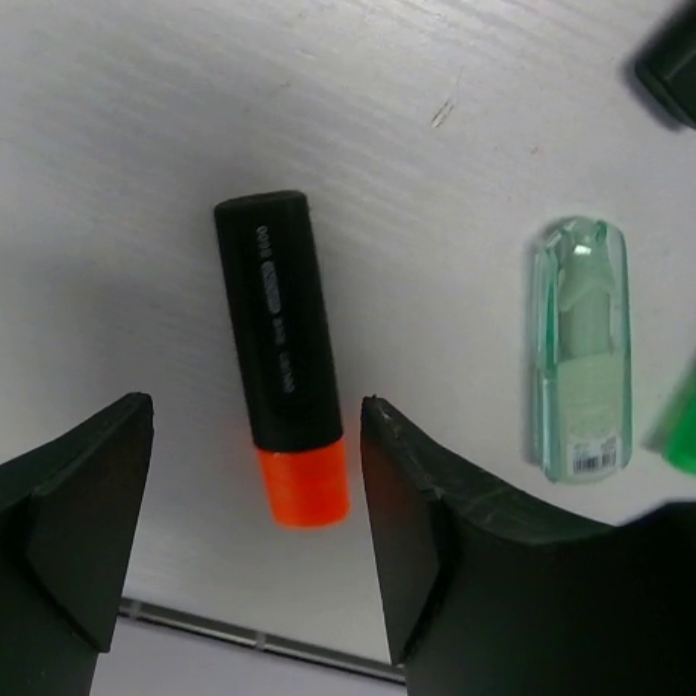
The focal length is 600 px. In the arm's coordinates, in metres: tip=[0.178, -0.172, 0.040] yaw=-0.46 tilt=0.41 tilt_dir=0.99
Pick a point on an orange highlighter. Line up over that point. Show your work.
Orange highlighter: pixel (267, 248)
Going straight down, the gripper lands at: (252, 374)
Offset right in the picture ≈ 0.005 m
Offset up in the picture ≈ 0.036 m
Picture right, in the arm's axes = (cos(yaw), sin(yaw)) = (cos(-0.46), sin(-0.46)) = (0.896, -0.444)
Picture up, in the arm's axes = (-sin(yaw), cos(yaw)) = (0.444, 0.896)
Move = offset right × picture right + offset up × picture up = 0.005 × (0.896, -0.444) + 0.036 × (0.444, 0.896) = (0.020, 0.030) m
Goal = tip + move = (0.178, -0.172) + (0.020, 0.030) = (0.198, -0.142) m
Distance to move = √(0.020² + 0.030²) = 0.036 m
Lined up before the move (within 0.02 m)? 0.036 ≥ 0.02, so no
